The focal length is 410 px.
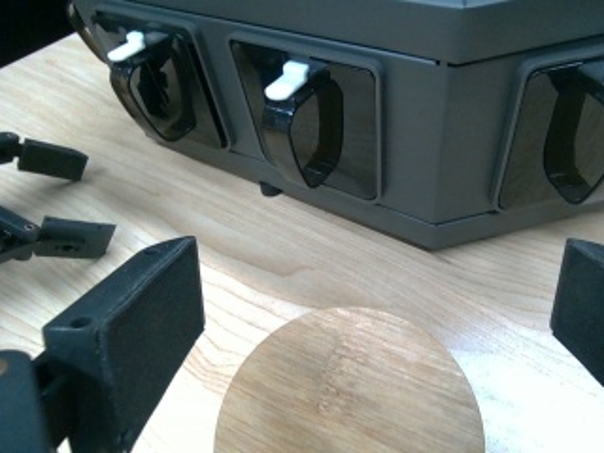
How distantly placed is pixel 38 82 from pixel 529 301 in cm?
51.8

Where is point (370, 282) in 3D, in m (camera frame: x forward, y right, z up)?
(0.231, 0.040, -0.032)

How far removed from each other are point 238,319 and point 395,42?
159 millimetres

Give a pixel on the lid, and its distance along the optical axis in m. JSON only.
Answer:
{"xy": [348, 384], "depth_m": 0.109}

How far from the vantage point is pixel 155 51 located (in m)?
0.23

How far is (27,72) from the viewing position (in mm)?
487

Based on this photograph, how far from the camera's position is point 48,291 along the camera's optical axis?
265 millimetres

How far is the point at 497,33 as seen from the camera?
0.14 meters

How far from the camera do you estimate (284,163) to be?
206 millimetres

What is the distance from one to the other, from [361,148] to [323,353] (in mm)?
113

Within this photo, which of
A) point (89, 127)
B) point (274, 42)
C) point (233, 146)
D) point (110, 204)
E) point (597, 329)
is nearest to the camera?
point (597, 329)

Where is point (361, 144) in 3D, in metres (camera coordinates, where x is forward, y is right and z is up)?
(0.197, 0.029, 0.040)

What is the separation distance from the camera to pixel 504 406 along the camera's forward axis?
0.17m

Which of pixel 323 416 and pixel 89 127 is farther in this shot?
pixel 89 127

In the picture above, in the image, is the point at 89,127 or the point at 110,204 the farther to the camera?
the point at 89,127

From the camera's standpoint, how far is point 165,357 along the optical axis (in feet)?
0.27

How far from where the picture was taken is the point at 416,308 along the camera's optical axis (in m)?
0.21

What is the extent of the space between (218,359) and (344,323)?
116mm
